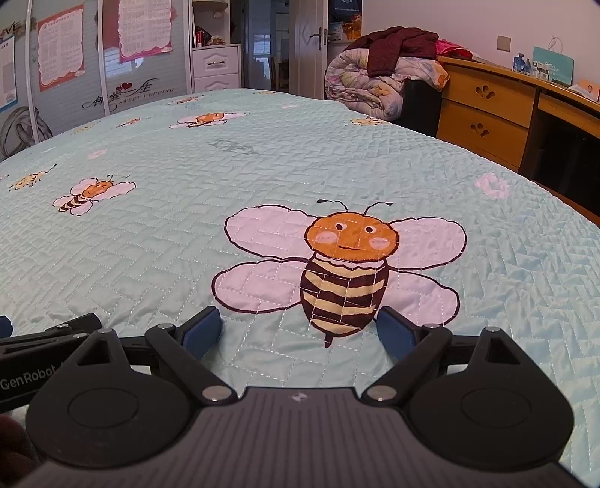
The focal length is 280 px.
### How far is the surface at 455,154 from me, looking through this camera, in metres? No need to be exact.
0.36 m

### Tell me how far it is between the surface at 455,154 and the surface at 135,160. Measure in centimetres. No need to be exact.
49 cm

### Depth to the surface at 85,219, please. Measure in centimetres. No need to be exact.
23 cm

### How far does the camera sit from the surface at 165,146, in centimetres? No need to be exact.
42 cm

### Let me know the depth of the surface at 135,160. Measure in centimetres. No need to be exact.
37 cm

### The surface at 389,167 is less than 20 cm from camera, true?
No

